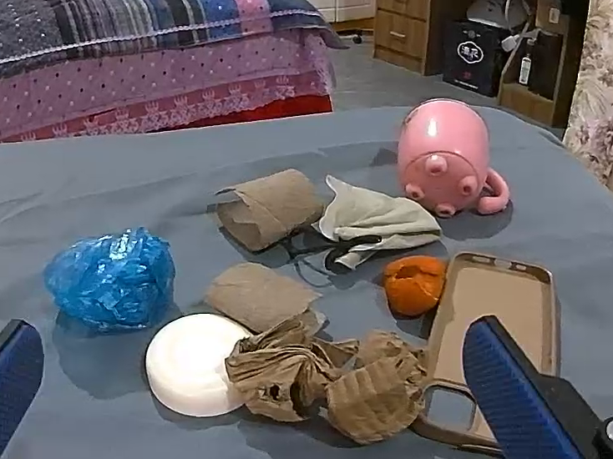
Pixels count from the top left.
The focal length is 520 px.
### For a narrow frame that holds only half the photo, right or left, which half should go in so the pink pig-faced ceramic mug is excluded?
Left.

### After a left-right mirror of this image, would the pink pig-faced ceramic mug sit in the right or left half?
Left.

